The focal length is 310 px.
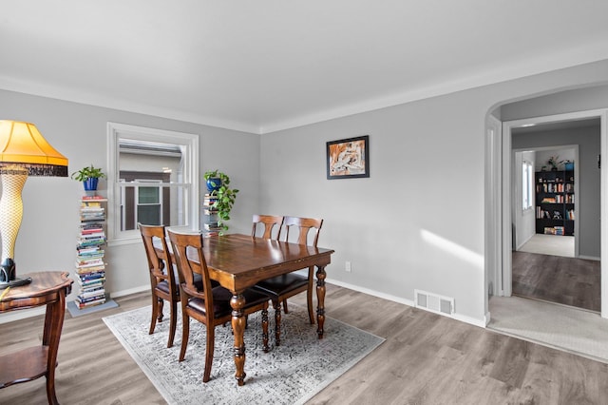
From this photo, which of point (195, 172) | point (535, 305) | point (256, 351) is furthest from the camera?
point (195, 172)

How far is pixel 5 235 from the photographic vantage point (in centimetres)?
184

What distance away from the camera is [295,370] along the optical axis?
2195mm

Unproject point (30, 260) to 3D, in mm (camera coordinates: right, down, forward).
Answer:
(-2731, 575, 3135)

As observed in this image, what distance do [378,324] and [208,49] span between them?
278 centimetres

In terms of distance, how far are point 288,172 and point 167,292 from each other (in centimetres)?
267

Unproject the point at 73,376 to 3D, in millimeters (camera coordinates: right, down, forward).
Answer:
(-1570, 1188, 2137)

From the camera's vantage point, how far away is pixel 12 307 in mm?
1614

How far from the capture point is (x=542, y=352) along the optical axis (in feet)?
7.98

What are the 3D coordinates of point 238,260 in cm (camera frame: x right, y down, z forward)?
(-47, 42, 228)

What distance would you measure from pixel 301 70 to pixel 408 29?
1025 mm

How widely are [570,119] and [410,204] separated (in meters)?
1.86

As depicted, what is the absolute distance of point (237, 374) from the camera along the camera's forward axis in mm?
2020

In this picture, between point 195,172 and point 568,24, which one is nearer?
point 568,24

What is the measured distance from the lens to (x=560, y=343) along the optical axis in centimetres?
256

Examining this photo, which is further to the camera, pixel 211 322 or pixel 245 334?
pixel 245 334

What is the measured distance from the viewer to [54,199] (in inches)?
128

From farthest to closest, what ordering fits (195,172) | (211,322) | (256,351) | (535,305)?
(195,172), (535,305), (256,351), (211,322)

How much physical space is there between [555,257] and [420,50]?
210 inches

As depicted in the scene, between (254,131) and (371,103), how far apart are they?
2.10 meters

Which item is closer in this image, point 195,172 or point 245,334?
point 245,334

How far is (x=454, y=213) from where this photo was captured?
3107mm

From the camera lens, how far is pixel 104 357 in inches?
93.4
